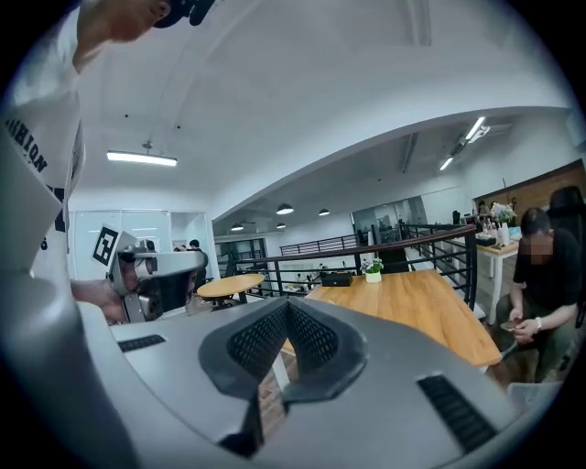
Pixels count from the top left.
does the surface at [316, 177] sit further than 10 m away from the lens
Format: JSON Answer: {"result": false}
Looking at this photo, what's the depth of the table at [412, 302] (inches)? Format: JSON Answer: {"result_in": 22.3}
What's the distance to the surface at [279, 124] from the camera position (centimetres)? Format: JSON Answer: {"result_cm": 202.8}
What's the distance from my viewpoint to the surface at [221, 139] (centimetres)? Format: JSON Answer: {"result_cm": 258.2}
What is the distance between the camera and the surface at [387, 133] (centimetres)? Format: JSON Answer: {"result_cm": 114.0}
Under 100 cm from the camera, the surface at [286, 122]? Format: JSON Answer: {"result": false}
